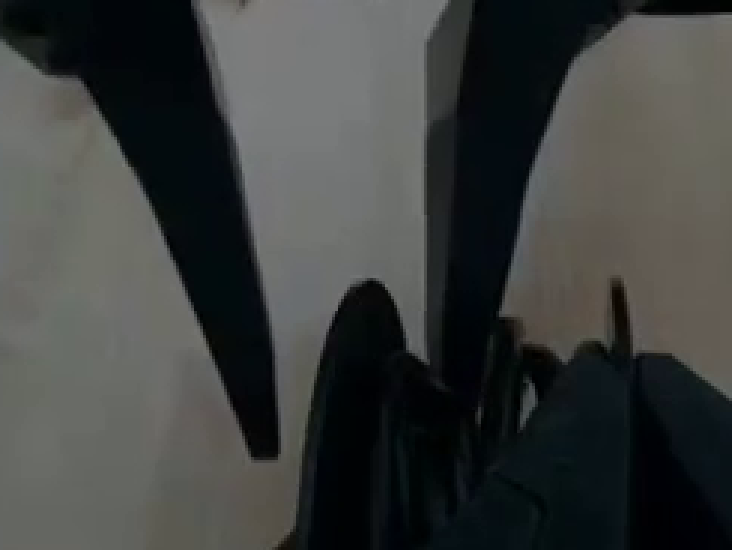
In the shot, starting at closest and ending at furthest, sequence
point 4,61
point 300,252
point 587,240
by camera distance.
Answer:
point 587,240, point 300,252, point 4,61

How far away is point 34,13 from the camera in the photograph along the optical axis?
0.452 feet

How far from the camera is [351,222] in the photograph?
0.25 meters

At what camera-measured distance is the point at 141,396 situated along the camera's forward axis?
0.24 meters

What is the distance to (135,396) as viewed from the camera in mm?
240

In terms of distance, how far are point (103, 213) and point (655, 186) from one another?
15.0 cm

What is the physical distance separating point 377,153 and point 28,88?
128 mm

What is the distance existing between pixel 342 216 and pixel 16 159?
0.11m

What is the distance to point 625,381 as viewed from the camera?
0.311ft

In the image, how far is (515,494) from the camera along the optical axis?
0.236 feet

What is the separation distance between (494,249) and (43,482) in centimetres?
13.2

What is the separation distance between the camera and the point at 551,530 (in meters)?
0.07

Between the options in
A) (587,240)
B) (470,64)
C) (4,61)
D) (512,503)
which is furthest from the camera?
(4,61)

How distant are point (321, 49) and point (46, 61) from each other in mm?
155

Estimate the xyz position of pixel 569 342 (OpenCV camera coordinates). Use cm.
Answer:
(4.5, 1.5, 21.1)

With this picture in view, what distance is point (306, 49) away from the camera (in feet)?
0.97

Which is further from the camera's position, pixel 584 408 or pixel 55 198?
pixel 55 198

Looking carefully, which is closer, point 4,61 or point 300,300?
point 300,300

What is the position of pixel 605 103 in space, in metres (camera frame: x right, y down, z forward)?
(0.063, -0.045, 0.248)

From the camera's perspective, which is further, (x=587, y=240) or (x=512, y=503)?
(x=587, y=240)

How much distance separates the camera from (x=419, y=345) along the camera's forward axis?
0.22 metres

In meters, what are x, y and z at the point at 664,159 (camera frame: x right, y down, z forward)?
(0.074, -0.028, 0.231)
